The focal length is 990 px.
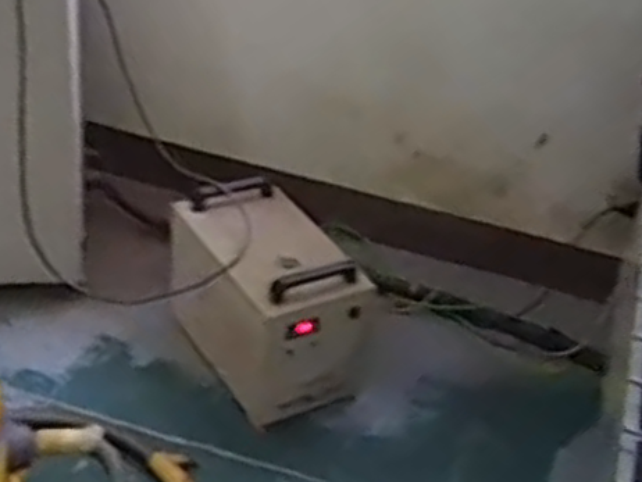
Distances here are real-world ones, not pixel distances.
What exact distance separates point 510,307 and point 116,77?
3.922 ft

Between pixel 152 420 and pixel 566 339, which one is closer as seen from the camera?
pixel 152 420

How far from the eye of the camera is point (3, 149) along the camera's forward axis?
208.1cm

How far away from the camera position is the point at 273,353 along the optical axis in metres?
2.109

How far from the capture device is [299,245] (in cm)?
224.8

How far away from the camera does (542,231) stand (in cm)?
268.6

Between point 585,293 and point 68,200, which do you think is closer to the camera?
point 68,200

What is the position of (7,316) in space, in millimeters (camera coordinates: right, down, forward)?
(-718, 174, 2354)

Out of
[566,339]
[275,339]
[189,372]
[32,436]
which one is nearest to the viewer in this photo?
[32,436]

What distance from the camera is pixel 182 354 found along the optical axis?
228.4 cm

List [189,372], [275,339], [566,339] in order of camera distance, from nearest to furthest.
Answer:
[275,339] < [189,372] < [566,339]

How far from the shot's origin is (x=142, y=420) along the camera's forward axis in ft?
7.588

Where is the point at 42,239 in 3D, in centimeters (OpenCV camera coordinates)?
(-58.1, -0.2, 213.9)

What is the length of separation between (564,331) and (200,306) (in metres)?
0.992

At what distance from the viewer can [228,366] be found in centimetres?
226.1

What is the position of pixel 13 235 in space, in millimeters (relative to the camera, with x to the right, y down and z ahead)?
(-639, -11, 2137)

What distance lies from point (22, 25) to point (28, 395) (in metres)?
0.764

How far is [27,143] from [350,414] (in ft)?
2.945

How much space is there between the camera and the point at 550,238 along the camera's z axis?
2.684 m

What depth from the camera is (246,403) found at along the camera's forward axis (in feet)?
7.412

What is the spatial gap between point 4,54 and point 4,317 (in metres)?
0.687

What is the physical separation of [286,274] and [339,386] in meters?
0.327

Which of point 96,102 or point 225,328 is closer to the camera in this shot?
point 225,328
